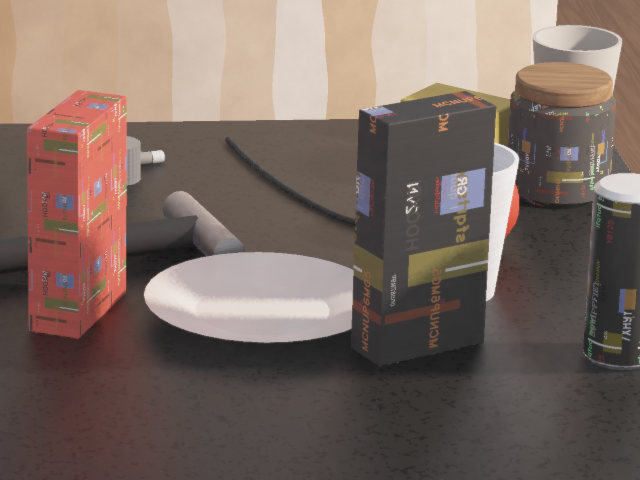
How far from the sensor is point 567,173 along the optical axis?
93.45 inches

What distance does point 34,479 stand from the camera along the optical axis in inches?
74.41

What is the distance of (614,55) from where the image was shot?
2453mm

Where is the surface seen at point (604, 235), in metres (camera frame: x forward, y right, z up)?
(2.050, 0.201, 0.003)

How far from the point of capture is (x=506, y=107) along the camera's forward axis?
8.184 feet

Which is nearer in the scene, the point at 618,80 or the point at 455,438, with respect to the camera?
the point at 455,438

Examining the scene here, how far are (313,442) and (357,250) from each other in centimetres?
17.8

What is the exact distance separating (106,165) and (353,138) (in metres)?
0.47

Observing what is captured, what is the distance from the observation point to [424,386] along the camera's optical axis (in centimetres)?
204.6

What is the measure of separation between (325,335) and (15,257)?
27.3 cm

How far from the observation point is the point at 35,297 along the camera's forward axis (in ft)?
6.91

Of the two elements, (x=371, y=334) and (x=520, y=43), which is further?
(x=520, y=43)

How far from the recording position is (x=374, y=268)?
81.02 inches

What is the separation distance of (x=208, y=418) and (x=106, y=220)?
21.3cm

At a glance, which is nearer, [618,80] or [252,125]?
[252,125]

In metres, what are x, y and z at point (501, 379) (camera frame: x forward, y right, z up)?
(2.061, 0.129, -0.099)

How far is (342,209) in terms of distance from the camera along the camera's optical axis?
237.3 centimetres

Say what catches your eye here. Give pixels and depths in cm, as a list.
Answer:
- jar (561, 132): 236.1 cm
- plate (255, 297): 218.1 cm
